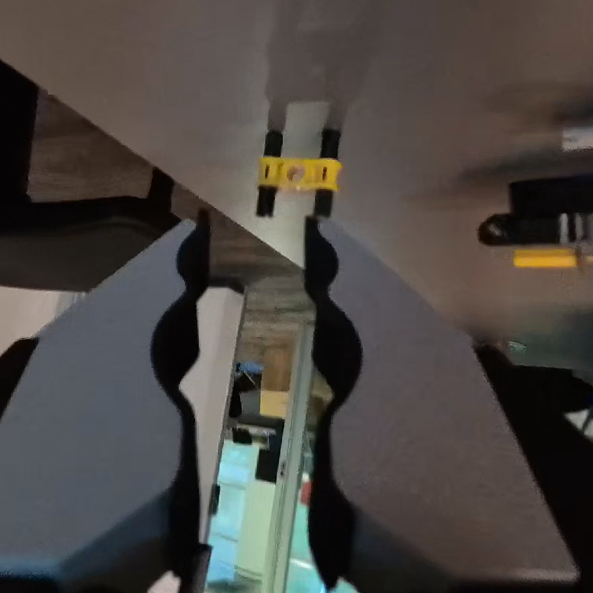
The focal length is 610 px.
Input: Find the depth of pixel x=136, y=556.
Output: approximately 6.9cm
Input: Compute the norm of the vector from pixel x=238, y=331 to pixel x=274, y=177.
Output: approximately 347.2cm
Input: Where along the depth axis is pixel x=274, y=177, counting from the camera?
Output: approximately 16.8cm
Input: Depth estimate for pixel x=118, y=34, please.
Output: approximately 13.5cm
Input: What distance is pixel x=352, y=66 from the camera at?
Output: approximately 13.6cm
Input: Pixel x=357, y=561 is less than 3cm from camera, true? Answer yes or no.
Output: no
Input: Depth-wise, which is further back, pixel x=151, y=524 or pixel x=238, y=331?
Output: pixel x=238, y=331
